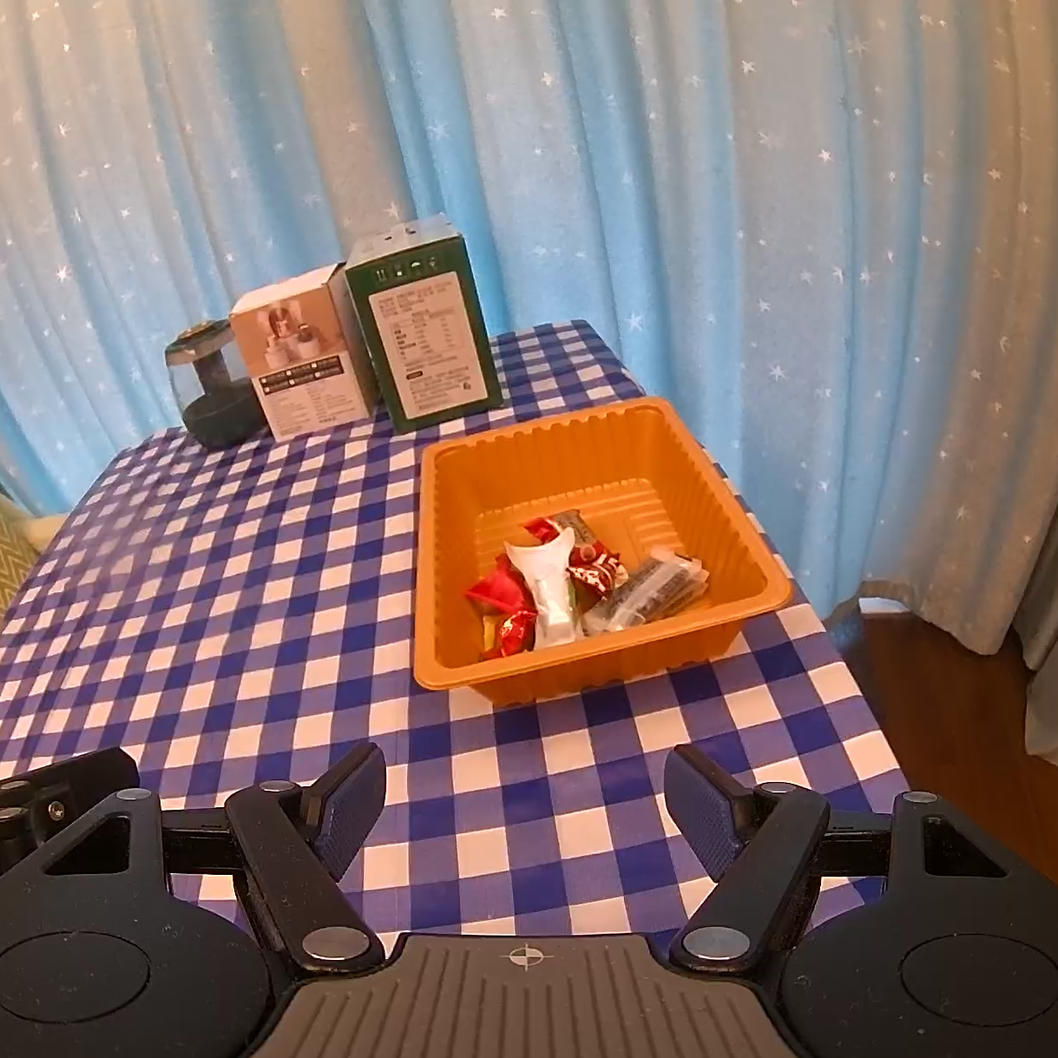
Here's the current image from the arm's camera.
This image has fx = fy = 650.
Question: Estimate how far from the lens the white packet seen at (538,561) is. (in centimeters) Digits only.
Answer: 44.5

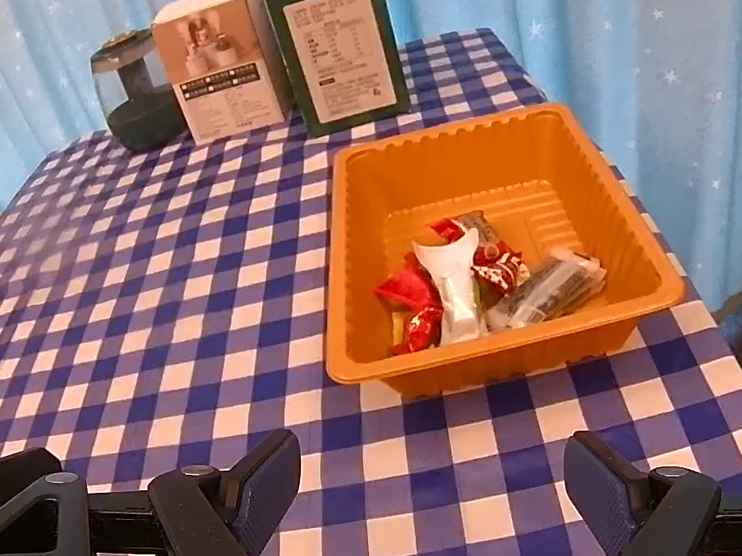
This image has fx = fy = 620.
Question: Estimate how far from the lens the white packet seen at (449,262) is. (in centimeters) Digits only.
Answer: 44.1

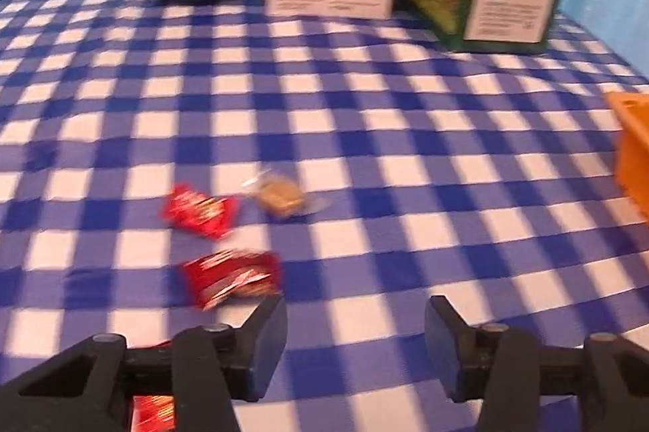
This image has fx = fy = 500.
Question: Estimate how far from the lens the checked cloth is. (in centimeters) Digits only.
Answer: 24.3

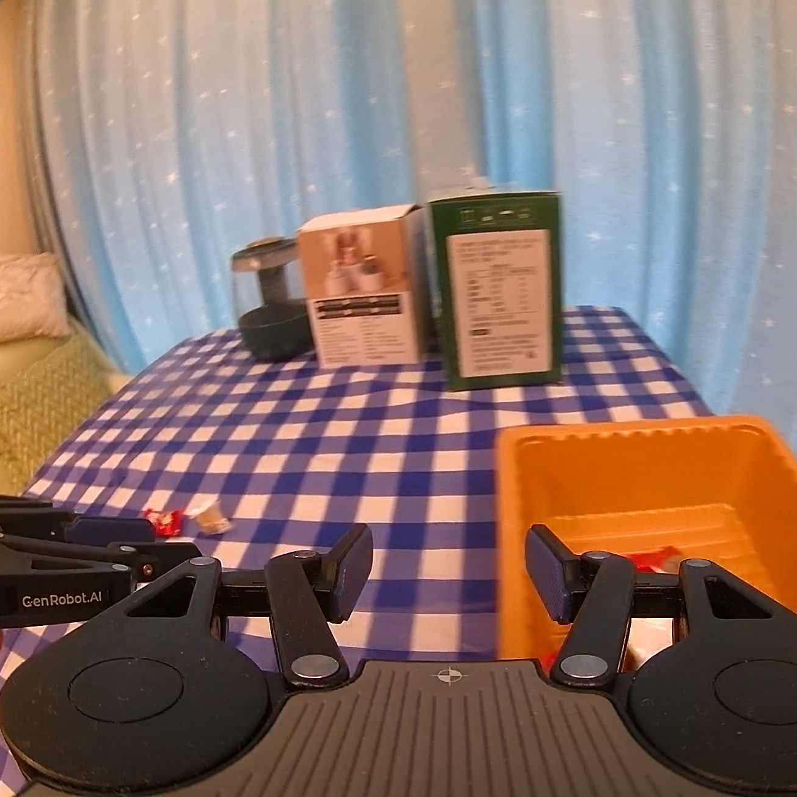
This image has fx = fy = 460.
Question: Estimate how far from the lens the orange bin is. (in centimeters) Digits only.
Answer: 30.9

